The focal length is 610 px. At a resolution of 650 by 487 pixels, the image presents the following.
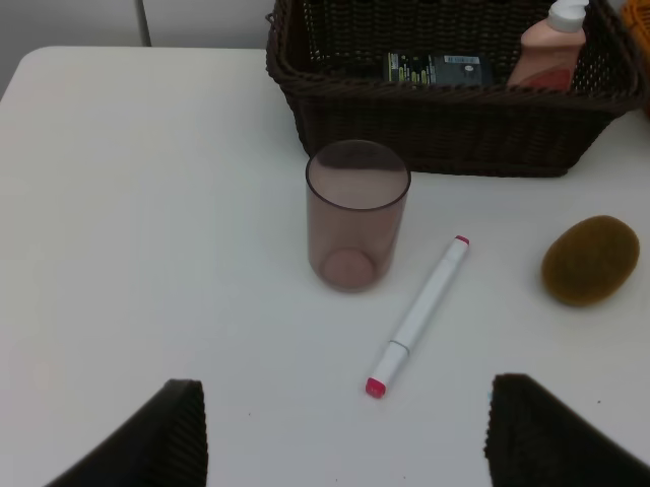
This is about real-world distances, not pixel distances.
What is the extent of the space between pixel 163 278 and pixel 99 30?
1.146 ft

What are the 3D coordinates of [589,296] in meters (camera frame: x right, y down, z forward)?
(0.184, 0.035, 0.442)

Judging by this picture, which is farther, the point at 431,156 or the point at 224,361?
the point at 431,156

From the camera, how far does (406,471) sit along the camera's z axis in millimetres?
375

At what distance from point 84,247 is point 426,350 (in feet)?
0.881

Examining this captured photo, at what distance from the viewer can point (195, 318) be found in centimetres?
43.8

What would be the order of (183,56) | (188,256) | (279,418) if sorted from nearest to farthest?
(279,418) → (188,256) → (183,56)

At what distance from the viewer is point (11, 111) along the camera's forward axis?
0.574 metres

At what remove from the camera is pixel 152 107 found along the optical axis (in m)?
0.588

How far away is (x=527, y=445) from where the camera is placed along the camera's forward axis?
0.102 m

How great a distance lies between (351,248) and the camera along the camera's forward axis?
1.357ft

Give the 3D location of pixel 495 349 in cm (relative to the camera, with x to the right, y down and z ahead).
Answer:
(11.5, 7.1, 43.3)

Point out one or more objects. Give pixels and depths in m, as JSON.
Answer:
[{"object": "cup", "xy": [358, 215], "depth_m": 0.384}]

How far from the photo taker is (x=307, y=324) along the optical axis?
0.439 m

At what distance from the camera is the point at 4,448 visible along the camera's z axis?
0.373 m

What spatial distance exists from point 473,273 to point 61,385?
11.86 inches

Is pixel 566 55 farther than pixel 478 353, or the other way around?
pixel 566 55

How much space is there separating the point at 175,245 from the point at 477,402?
25.2 cm
